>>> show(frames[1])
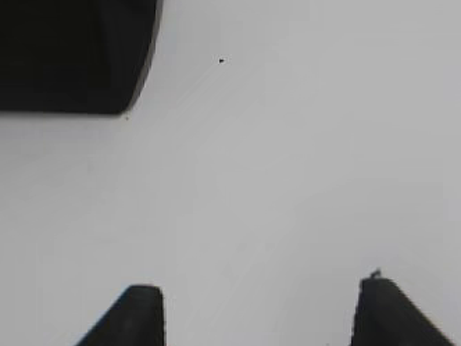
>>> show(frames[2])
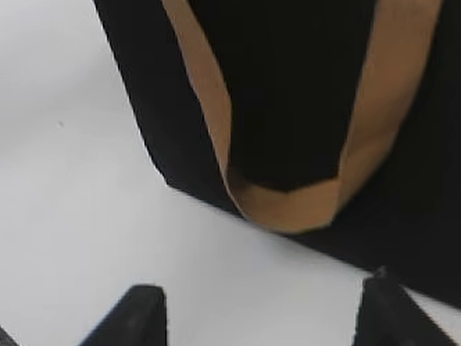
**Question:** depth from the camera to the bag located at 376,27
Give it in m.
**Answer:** 0.285 m

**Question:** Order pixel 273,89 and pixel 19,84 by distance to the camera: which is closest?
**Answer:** Pixel 273,89

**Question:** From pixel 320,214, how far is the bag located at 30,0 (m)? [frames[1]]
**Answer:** 0.204 m

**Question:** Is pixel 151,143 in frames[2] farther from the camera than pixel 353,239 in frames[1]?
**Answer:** Yes

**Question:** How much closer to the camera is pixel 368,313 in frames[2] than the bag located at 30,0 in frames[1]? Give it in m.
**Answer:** 0.293 m

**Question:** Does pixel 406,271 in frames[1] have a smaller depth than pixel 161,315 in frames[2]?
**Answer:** No

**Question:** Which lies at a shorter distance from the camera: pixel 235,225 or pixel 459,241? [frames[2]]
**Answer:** Pixel 459,241

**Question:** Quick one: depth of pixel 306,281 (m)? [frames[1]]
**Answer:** 0.369 m

